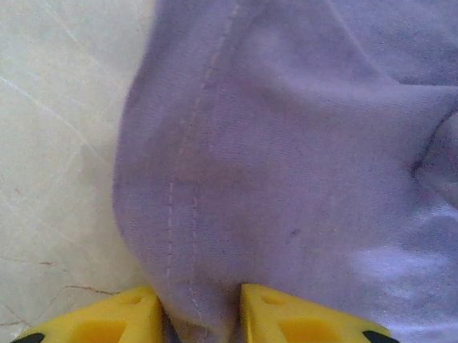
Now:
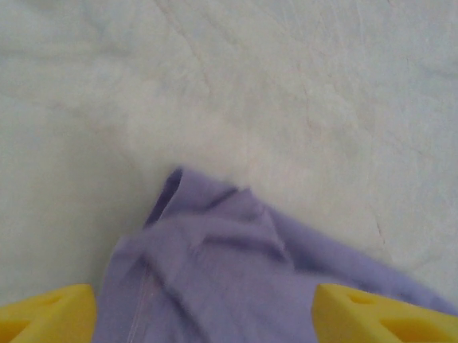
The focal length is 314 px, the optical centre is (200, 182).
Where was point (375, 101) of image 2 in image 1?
out of view
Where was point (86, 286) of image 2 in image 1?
on the gripper
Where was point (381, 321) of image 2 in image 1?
on the gripper
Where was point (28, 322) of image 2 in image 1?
on the gripper
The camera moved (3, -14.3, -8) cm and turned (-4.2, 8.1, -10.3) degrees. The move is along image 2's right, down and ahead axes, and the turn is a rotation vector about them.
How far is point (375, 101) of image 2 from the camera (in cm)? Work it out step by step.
In image 1: out of view, so can't triangulate
Depth by eye ≈ 18.8 cm
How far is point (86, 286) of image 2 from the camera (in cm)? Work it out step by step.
In image 1: it moves with the camera, so can't triangulate
Depth by eye ≈ 8.9 cm
